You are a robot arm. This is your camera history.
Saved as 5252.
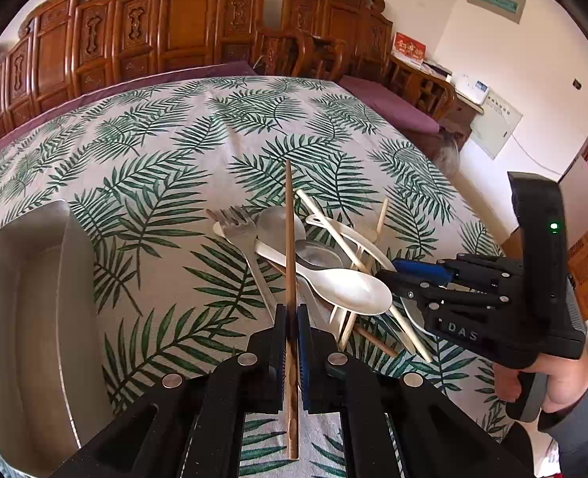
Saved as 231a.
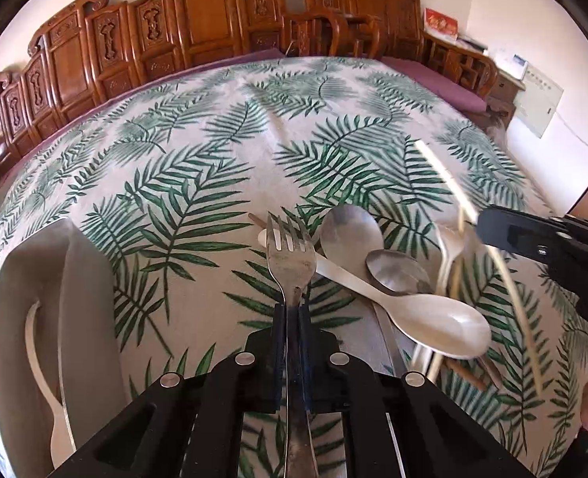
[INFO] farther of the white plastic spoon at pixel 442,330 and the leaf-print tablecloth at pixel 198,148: the leaf-print tablecloth
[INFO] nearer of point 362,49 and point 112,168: point 112,168
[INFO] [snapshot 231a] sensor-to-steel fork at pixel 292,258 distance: 0.138 meters
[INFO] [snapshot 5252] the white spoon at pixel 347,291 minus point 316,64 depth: -0.548 meters
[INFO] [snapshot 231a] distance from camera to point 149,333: 0.126 meters
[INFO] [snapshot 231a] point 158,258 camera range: 0.156 meters
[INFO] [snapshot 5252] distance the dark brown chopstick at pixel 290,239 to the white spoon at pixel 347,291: 0.059 meters
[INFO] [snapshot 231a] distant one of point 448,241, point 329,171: point 329,171
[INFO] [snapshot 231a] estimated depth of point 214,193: 0.190 meters
